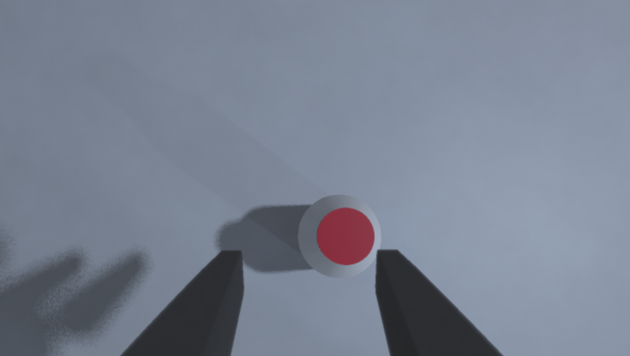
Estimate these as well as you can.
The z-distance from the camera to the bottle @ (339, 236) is 237 mm.
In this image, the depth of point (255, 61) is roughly 381 mm.
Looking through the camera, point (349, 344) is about 355 mm away.
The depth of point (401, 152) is 376 mm.
